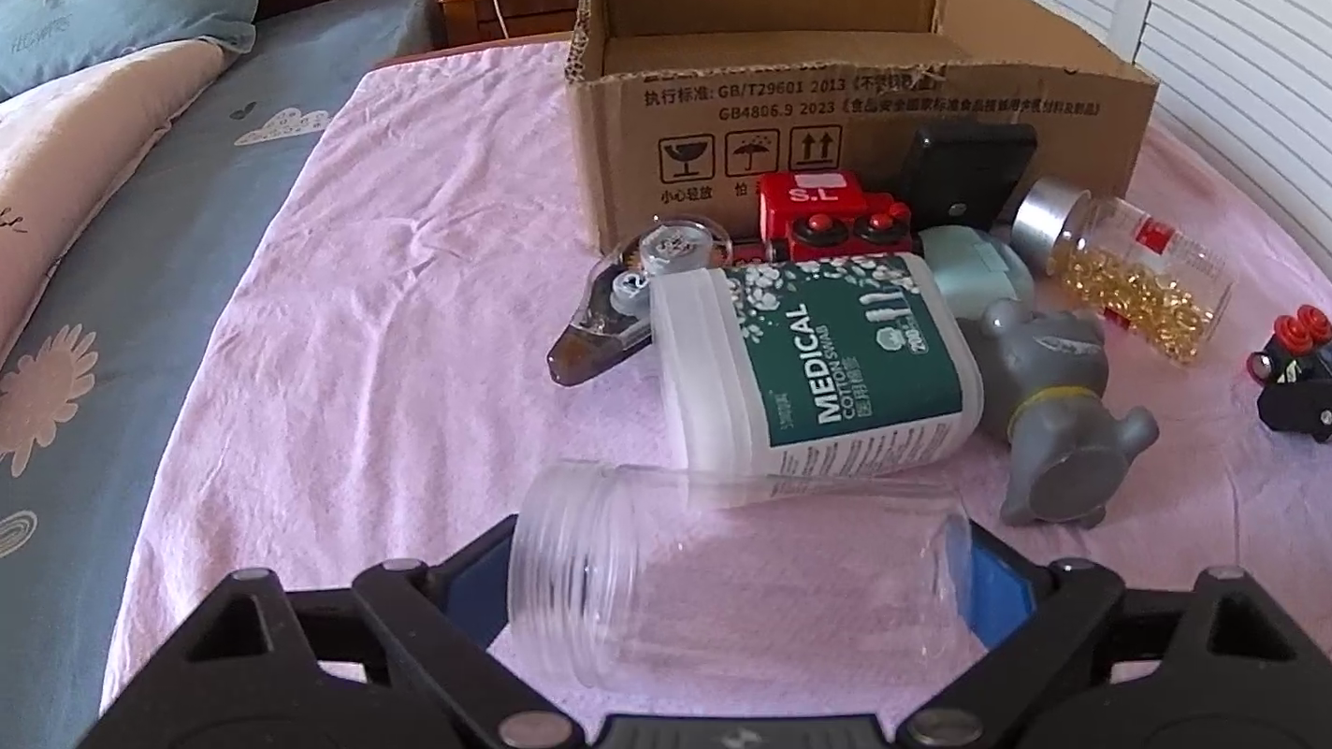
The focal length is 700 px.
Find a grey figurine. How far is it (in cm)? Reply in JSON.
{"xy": [1041, 367], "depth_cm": 18.9}
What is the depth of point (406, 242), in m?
0.283
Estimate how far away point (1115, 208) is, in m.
0.242
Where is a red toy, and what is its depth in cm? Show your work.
Position in the image: (813, 214)
Endpoints: (760, 218), (908, 208)
Size in pixels = sqrt((908 - 760)^2 + (218 - 208)^2) = 148 px
Physical size: about 5.3 cm
Distance from the camera = focal length * physical size / size in pixels = 700 * 5.3 / 148 = 25.1 cm
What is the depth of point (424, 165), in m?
0.330
